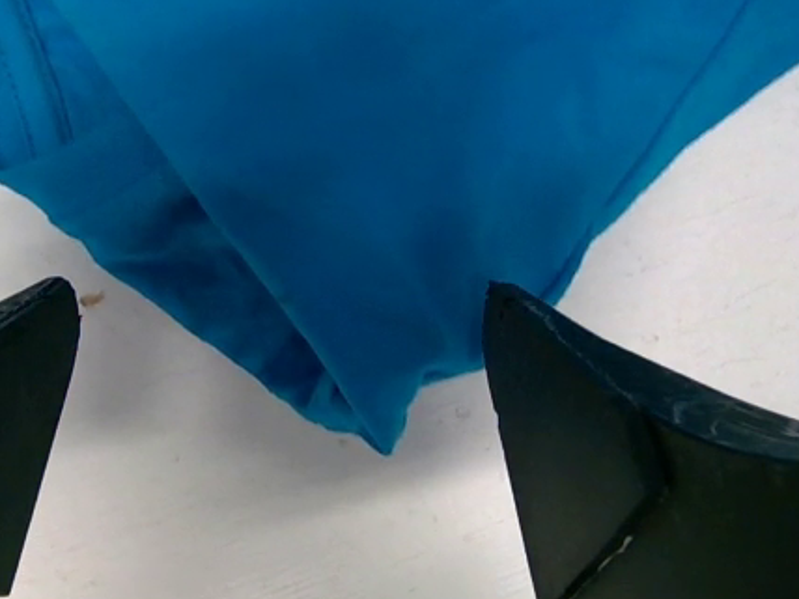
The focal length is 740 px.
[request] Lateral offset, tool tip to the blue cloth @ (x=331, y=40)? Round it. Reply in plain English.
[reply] Lining my fingers up with the blue cloth takes a sideways move of 0.01 m right.
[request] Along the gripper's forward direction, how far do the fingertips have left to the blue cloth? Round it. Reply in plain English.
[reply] Along the gripper's pointing direction, the blue cloth lies ahead of the fingertips by 0.05 m.
